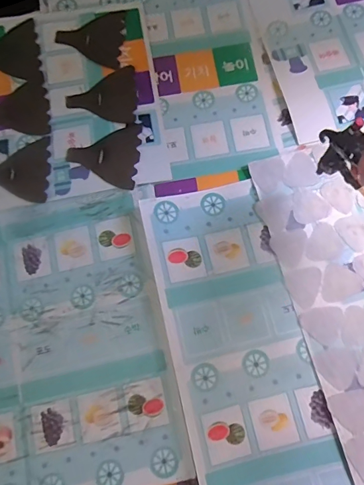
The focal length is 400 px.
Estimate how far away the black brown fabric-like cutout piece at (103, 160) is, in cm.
67.1
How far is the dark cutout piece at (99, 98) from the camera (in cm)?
70.2
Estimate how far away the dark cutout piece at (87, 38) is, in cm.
72.9
